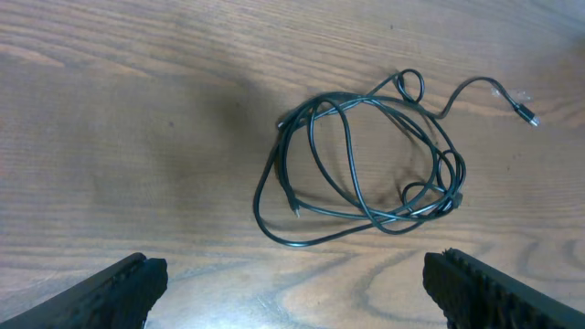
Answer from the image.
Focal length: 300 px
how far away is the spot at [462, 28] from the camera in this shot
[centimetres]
Approx. 47.3 cm
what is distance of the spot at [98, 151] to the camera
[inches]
Approx. 10.2 in
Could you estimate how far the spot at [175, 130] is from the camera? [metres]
Approx. 0.286 m
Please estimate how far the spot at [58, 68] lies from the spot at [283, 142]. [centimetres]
Approx. 21.9 cm
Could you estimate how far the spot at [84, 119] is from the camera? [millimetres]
Approx. 263 mm
